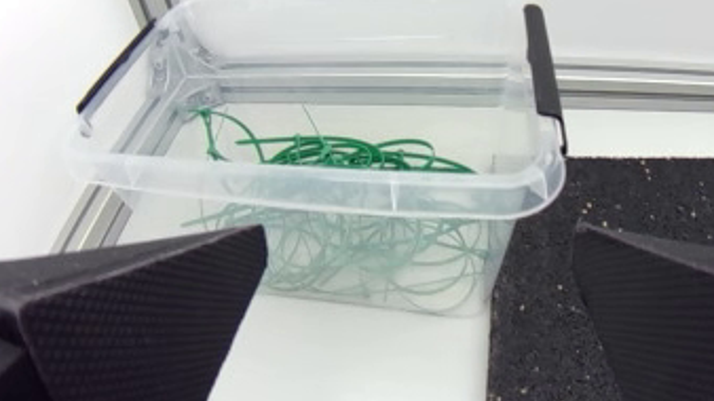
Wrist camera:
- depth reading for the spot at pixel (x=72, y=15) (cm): 38
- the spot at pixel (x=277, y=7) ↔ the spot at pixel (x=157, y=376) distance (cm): 32
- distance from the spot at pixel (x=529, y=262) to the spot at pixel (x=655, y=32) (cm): 29
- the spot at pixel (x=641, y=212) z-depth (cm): 34
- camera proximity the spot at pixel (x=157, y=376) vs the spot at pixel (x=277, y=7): spot at pixel (x=157, y=376)
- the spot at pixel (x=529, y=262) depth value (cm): 34
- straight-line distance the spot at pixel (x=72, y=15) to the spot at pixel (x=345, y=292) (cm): 36
